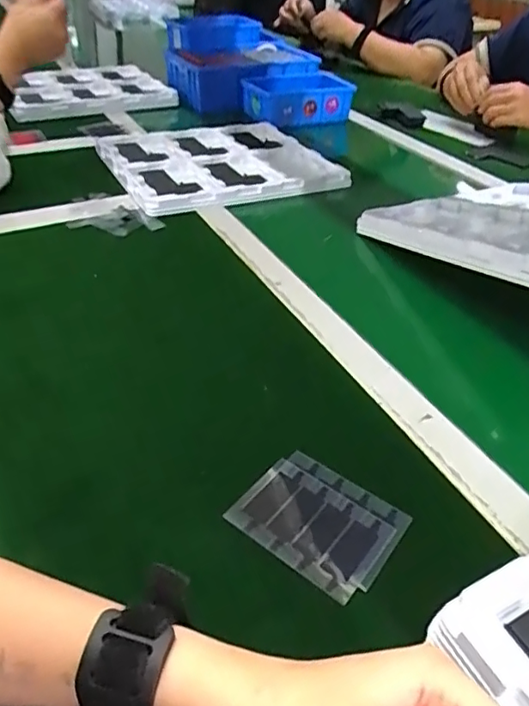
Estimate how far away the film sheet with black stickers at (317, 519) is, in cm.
36.1
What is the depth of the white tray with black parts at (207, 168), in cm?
88.5
